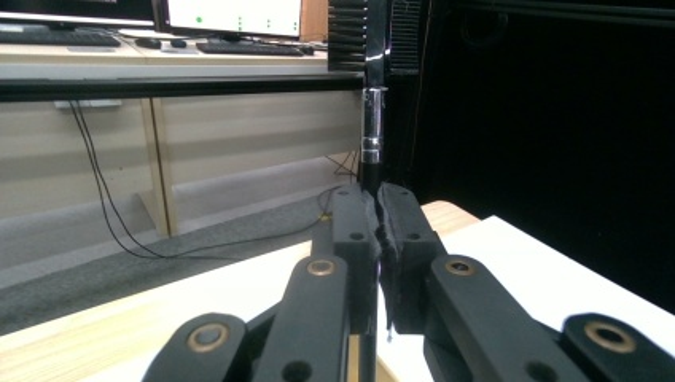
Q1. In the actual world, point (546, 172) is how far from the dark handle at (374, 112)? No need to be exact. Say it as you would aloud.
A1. One hundred ten centimetres.

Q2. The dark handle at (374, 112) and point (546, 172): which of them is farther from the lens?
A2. Point (546, 172).

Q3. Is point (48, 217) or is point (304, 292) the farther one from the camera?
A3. Point (48, 217).

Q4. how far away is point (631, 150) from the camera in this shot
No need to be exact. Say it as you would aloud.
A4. Eighty-three centimetres.

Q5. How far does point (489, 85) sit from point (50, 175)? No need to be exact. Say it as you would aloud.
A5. One hundred forty-four centimetres.

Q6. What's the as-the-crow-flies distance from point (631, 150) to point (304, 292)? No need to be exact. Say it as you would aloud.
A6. One hundred six centimetres.

